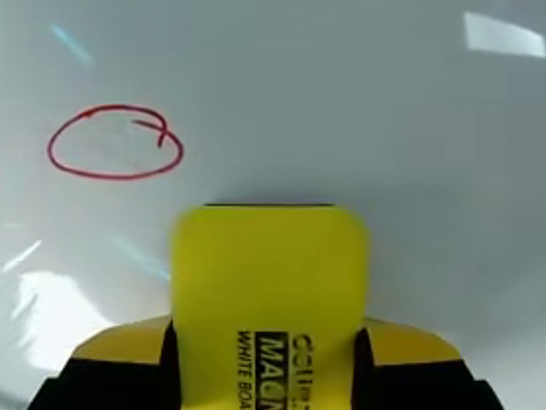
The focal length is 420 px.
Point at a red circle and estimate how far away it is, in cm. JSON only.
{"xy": [112, 144], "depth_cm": 13.0}
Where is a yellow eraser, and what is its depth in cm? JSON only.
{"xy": [268, 332], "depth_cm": 8.9}
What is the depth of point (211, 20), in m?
0.136
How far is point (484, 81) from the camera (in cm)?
13.2
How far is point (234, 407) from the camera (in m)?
0.086
